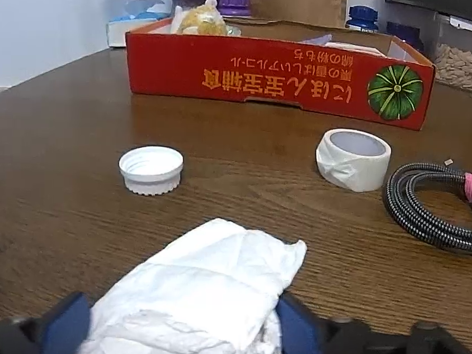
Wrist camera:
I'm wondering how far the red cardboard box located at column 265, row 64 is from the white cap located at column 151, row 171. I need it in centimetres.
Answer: 19.7
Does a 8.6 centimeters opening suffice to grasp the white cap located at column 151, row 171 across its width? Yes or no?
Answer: yes
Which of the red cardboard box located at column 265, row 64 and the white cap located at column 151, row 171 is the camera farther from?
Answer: red cardboard box
